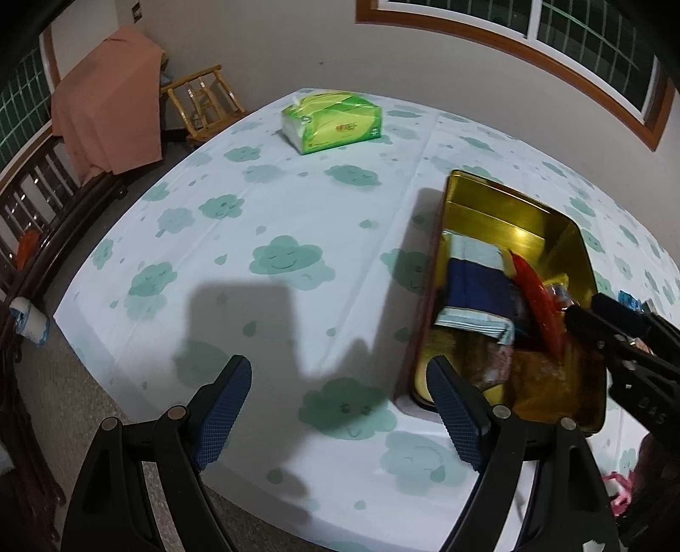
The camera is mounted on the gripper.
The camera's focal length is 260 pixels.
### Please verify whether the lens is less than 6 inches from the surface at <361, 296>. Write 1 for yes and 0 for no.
0

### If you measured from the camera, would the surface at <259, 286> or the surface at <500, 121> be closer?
Closer: the surface at <259, 286>

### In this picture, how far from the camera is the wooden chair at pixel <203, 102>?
Roughly 43.9 inches from the viewpoint.

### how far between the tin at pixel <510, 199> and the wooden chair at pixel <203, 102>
That's roughly 66.1 inches.

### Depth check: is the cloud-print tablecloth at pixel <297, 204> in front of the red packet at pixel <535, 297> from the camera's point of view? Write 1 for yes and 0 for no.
0

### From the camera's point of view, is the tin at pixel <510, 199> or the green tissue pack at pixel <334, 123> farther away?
I think the green tissue pack.

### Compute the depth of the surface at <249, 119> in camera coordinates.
Estimated at 16.9 inches.

